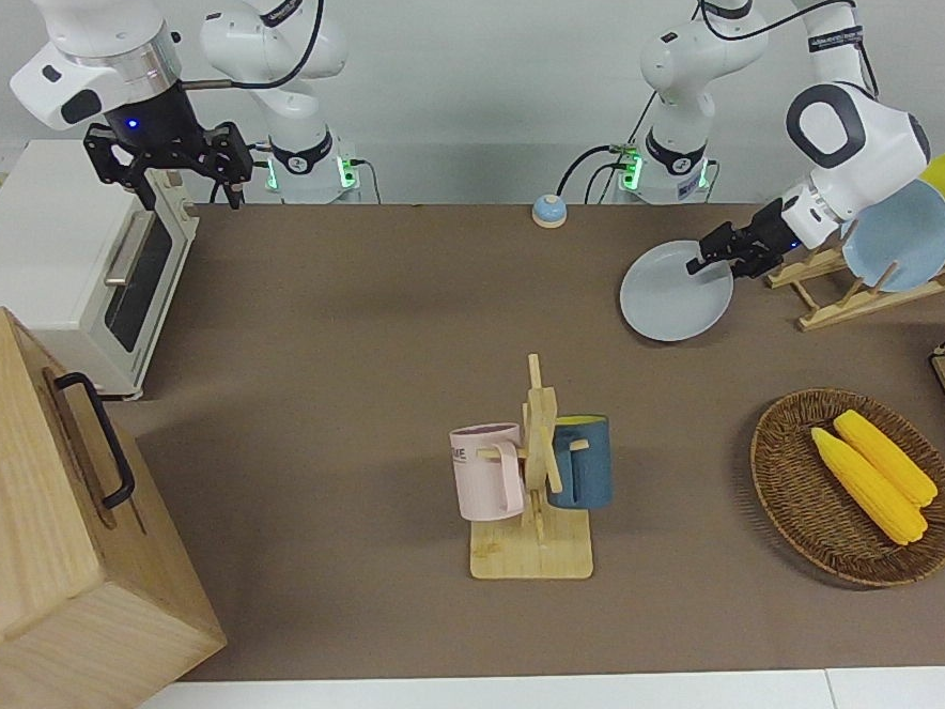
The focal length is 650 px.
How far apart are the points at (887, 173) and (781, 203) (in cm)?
14.7
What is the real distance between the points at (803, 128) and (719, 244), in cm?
19.0
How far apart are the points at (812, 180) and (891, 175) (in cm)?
9.4
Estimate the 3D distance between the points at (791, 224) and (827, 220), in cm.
6.0
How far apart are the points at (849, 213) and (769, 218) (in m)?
0.103
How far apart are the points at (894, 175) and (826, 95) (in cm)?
13.5
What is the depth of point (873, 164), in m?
0.843
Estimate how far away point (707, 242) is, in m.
0.997
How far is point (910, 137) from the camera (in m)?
0.819
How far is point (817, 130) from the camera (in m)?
0.865
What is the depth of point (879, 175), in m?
0.845
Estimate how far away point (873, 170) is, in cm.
84.5
